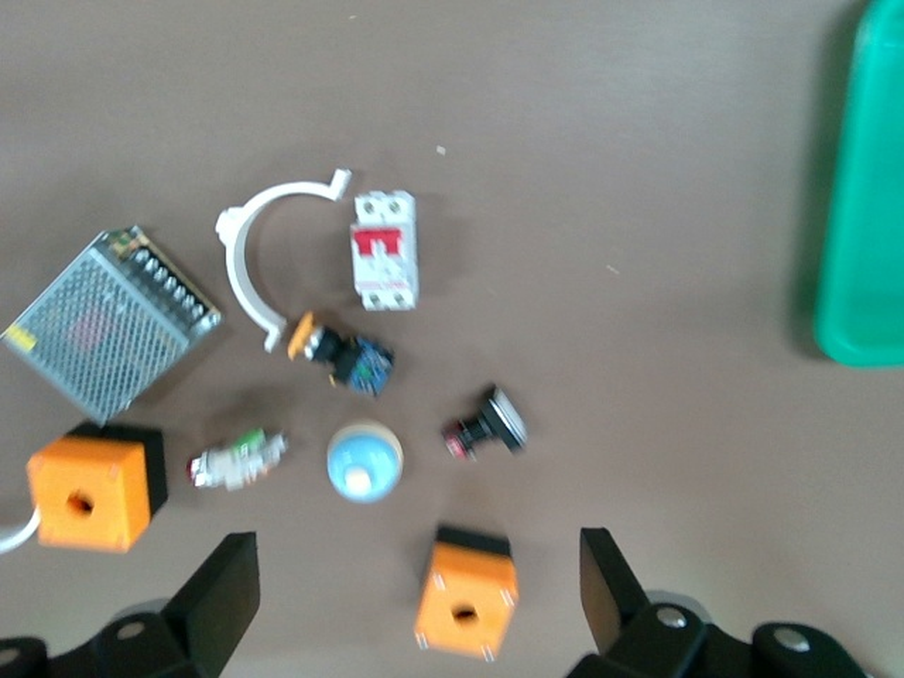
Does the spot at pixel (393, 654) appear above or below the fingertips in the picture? below
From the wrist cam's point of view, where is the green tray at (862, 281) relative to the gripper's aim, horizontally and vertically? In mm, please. right: 329 and up: 76
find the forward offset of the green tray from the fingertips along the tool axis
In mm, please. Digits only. 264
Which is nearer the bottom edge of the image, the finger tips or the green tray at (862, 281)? the finger tips
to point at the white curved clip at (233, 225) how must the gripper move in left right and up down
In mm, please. left: 151 and up: 117
